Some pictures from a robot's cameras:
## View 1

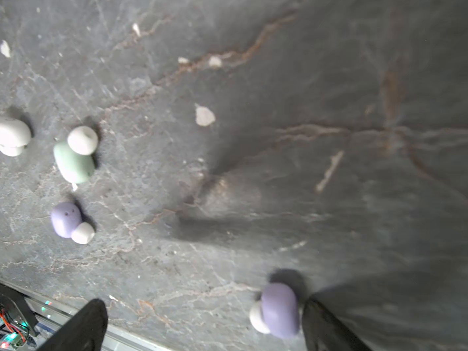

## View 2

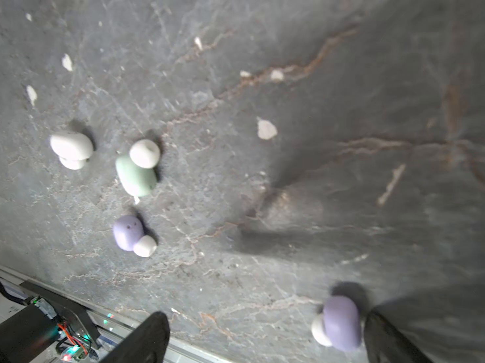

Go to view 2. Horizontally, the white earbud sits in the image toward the left.
